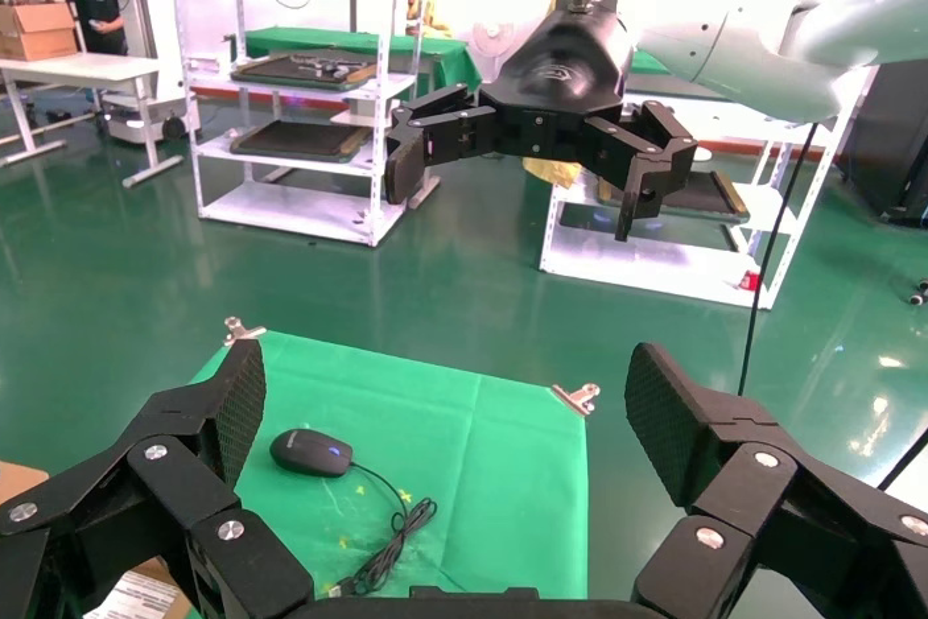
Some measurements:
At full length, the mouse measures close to 97 millimetres.
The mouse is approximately 51 millimetres in width.
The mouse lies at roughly 688 millimetres from the camera.
